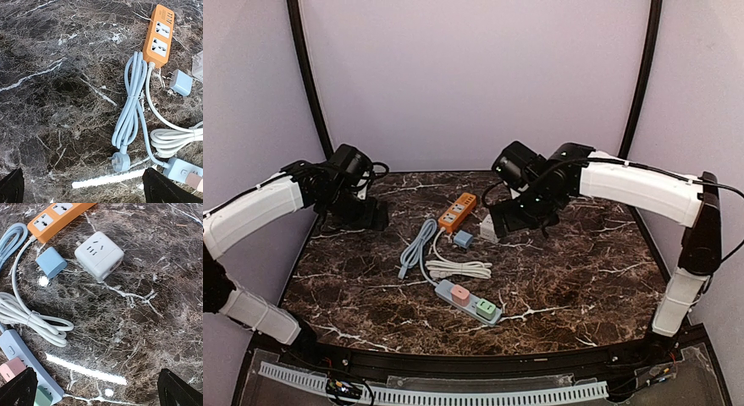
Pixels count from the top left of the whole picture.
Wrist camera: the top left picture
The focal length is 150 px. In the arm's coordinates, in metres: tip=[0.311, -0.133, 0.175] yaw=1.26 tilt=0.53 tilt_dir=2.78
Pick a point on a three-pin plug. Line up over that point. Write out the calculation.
Three-pin plug: at (120, 162)
Where the gripper would land: (82, 142)
Error right in the picture: about 0.063 m
Error up in the picture: about -0.033 m
Picture right, in the arm's axes = (cos(yaw), sin(yaw)) = (cos(1.26), sin(1.26)) = (0.306, 0.952)
Picture up, in the arm's axes = (-sin(yaw), cos(yaw)) = (-0.952, 0.306)
Move = error right * picture right + error up * picture up = 0.063 * (0.306, 0.952) + (-0.033) * (-0.952, 0.306) = (0.051, 0.050) m
New position = tip + move = (0.311, -0.133) + (0.051, 0.050) = (0.362, -0.083) m
Length of the move = sqrt(0.051^2 + 0.050^2) = 0.071 m
Already lined up (within 0.02 m)? 0.071 >= 0.02, so no
